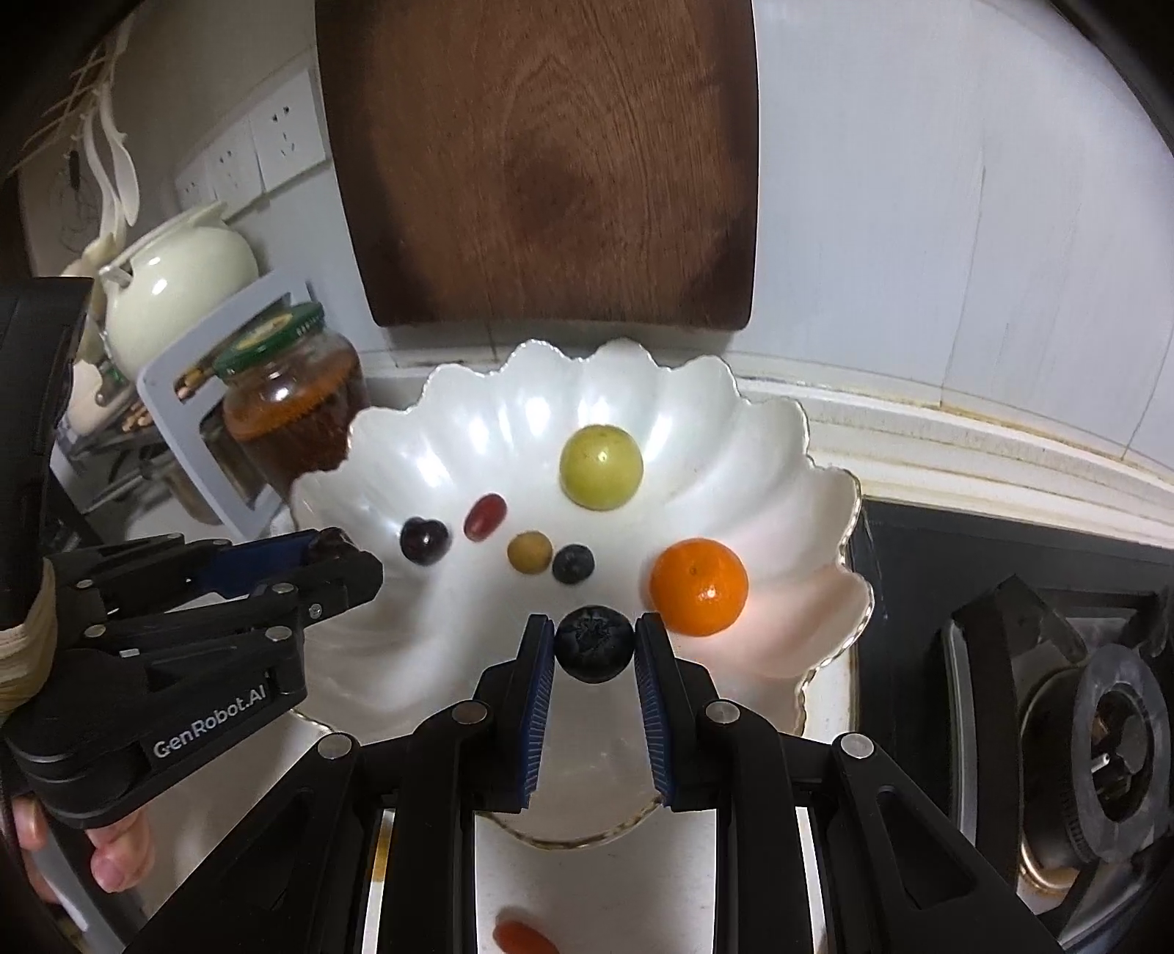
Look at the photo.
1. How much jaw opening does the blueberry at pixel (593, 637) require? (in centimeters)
roughly 2.1cm
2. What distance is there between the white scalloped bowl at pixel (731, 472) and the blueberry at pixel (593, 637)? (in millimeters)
roughly 169mm
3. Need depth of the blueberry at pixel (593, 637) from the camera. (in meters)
roughly 0.114m
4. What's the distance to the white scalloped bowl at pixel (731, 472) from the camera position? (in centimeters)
roughly 25.3cm
